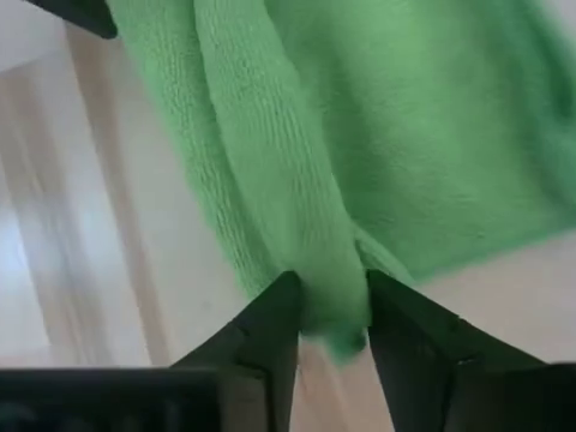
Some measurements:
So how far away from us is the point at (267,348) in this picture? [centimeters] 6.4
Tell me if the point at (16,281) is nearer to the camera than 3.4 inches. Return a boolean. false
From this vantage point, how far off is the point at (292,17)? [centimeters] 12.4
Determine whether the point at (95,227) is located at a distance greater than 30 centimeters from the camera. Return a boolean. false
